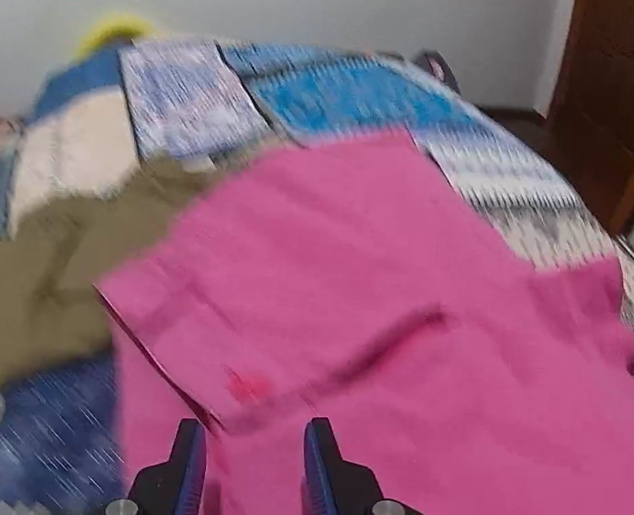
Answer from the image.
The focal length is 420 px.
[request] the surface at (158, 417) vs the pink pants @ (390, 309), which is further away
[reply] pink pants @ (390, 309)
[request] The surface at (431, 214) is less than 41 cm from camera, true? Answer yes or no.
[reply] Yes.
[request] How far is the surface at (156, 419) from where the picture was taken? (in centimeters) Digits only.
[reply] 17.2
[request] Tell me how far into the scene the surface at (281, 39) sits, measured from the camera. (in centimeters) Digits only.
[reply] 143.7
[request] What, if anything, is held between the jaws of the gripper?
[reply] The gripper is not holding anything between its jaws.
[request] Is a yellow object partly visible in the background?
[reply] Yes, at the upper left.
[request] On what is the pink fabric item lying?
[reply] On a patchwork cover
